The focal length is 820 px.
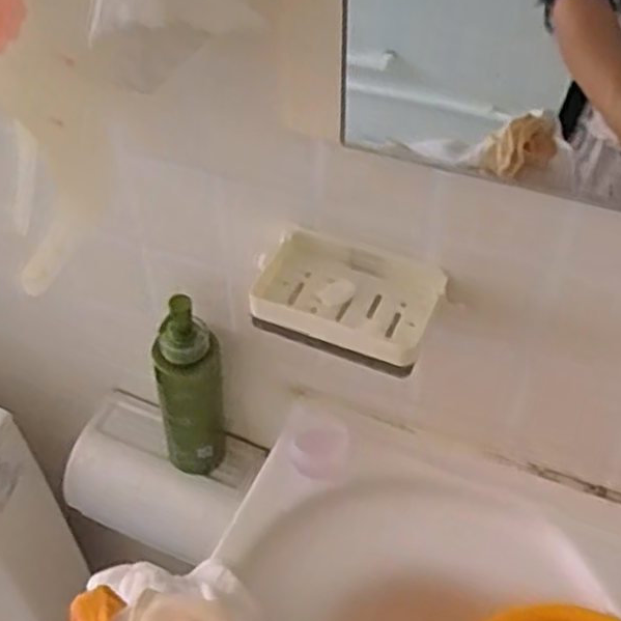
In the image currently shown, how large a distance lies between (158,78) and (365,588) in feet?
1.507

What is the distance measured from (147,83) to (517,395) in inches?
15.72

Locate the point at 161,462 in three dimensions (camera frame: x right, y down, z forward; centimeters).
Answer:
(-17.0, 17.3, 92.2)

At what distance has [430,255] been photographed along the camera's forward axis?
2.038 feet

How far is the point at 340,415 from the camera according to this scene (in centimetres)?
78.7

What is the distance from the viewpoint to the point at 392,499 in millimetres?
741

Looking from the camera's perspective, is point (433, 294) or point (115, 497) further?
point (115, 497)

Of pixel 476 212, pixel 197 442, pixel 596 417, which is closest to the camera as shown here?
pixel 476 212

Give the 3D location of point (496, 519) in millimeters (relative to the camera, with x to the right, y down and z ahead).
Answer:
(167, 189, 730)

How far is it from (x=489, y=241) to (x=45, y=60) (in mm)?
326

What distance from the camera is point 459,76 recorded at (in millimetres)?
2376

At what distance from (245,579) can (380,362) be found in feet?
0.807

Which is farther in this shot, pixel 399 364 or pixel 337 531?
pixel 337 531

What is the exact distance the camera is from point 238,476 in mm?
920

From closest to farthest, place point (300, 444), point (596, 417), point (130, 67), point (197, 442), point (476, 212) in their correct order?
1. point (130, 67)
2. point (476, 212)
3. point (596, 417)
4. point (300, 444)
5. point (197, 442)

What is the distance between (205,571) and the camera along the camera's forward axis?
68.5 centimetres

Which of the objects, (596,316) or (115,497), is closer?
(596,316)

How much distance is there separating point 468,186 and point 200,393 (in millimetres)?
364

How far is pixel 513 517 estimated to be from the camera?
2.393 ft

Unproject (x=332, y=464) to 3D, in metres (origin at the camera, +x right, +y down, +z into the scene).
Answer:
(0.020, 0.144, 0.756)

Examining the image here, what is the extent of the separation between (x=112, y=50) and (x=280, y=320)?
0.237m

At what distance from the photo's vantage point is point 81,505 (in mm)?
933

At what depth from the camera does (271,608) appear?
697 mm
